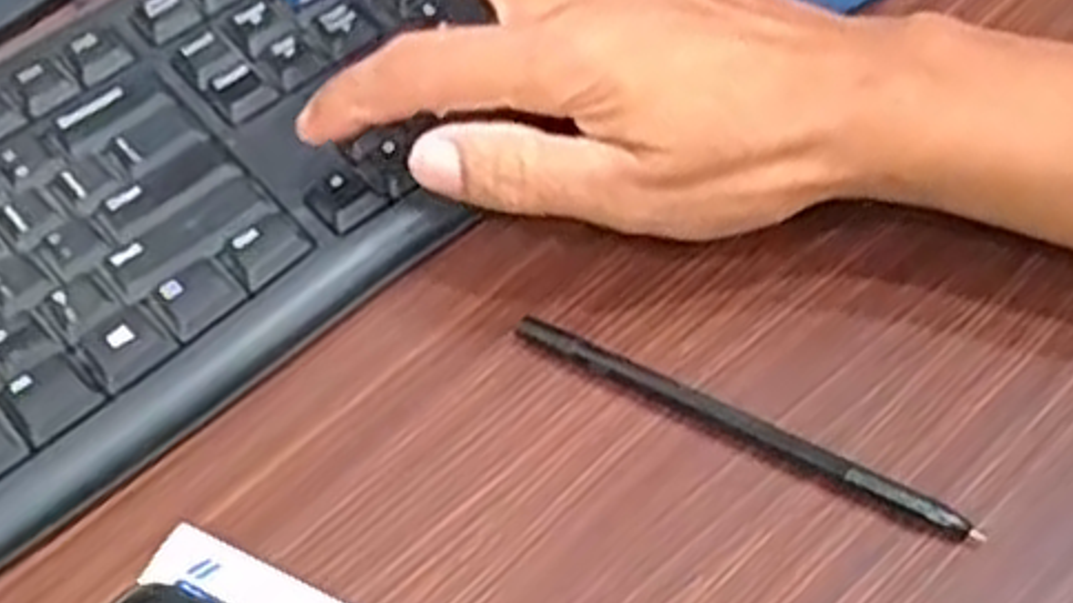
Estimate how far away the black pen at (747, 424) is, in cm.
37.4
